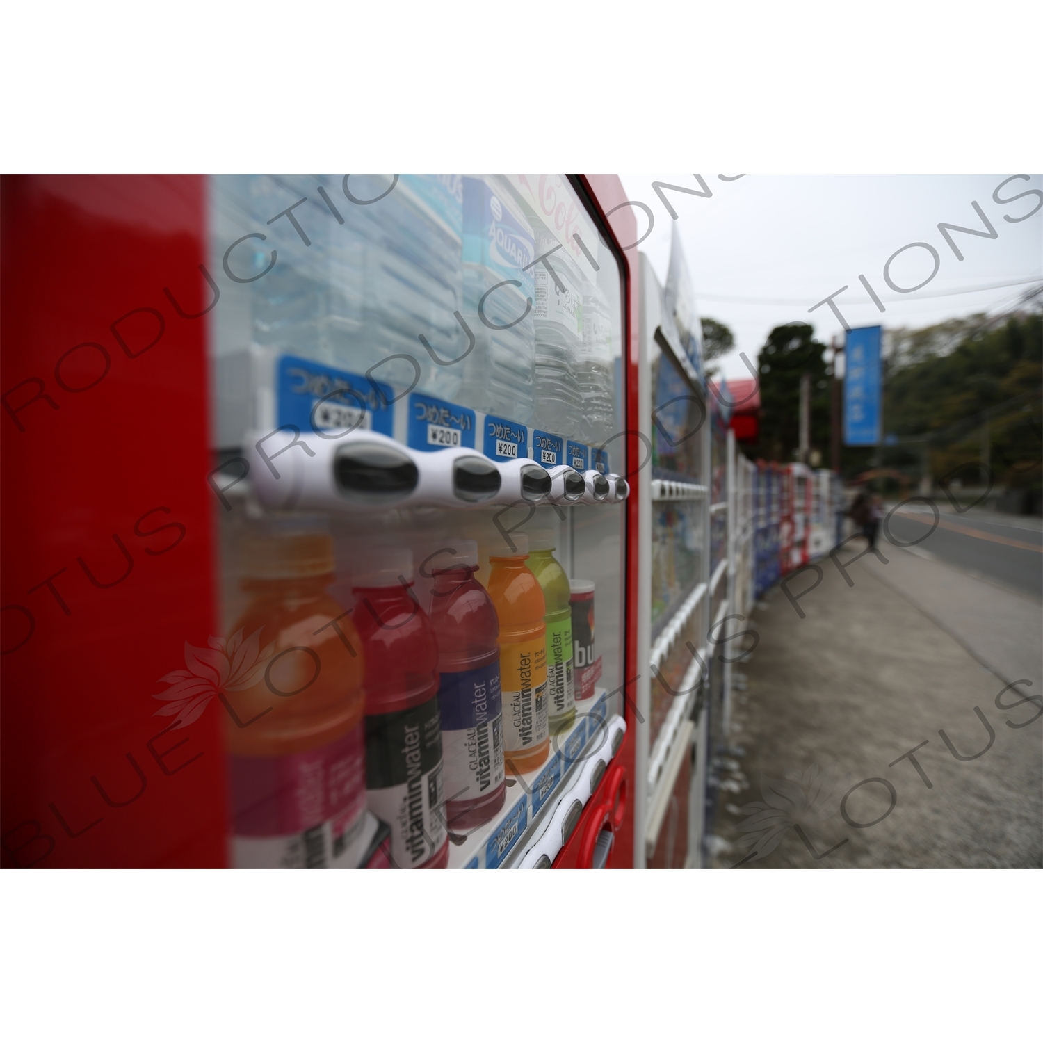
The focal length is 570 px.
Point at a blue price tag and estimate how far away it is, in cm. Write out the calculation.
Location: (329, 398)
Edges: (275, 385), (392, 413)
Size in pixels = √((392 - 275)² + (413 - 385)²) = 120 px
Real size ≈ 5.1 cm
Depth = focal length × real size / size in pixels = 570 × 5.1 / 120 = 24.2 cm
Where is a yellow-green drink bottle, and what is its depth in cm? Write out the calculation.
Location: (554, 627)
Edges: (544, 529), (567, 727)
Size in pixels = √((567 - 544)² + (727 - 529)²) = 199 px
Real size ≈ 18.3 cm
Depth = focal length × real size / size in pixels = 570 × 18.3 / 199 = 52.4 cm
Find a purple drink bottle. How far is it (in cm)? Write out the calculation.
Location: (467, 688)
Edges: (457, 539), (475, 825)
Size in pixels = √((475 - 457)² + (825 - 539)²) = 287 px
Real size ≈ 19.3 cm
Depth = focal length × real size / size in pixels = 570 × 19.3 / 287 = 38.3 cm
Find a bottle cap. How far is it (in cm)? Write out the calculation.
Location: (288, 551)
Edges: (240, 560), (332, 544)
Size in pixels = √((332 - 240)² + (560 - 544)²) = 93 px
Real size ≈ 4.4 cm
Depth = focal length × real size / size in pixels = 570 × 4.4 / 93 = 27.0 cm
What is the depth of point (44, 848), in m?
0.268
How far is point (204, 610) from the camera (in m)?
0.247
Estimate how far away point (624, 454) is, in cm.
65.2
